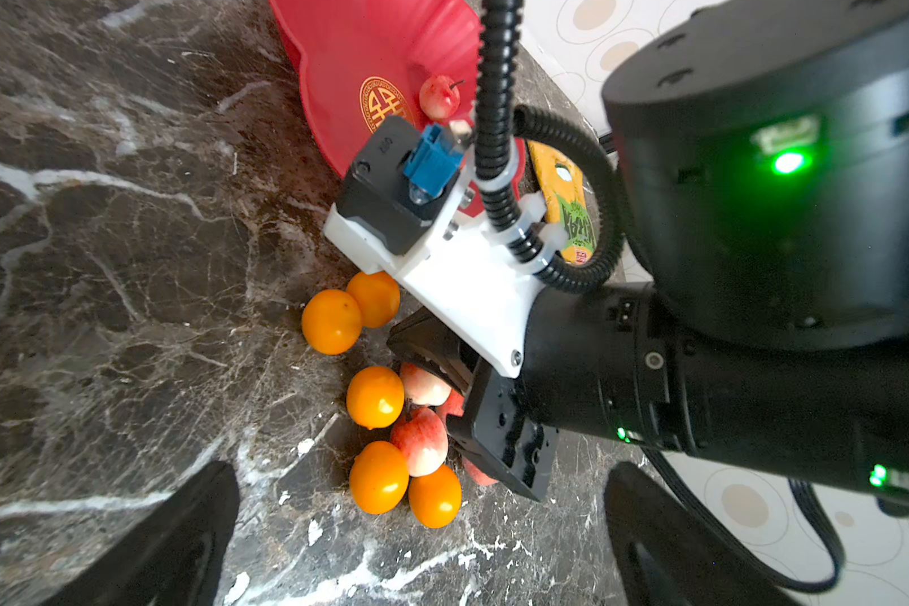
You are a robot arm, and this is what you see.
The planar move that aligns the end effector with the red fruit bowl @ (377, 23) is 0.034 metres to the left and 0.114 metres up.
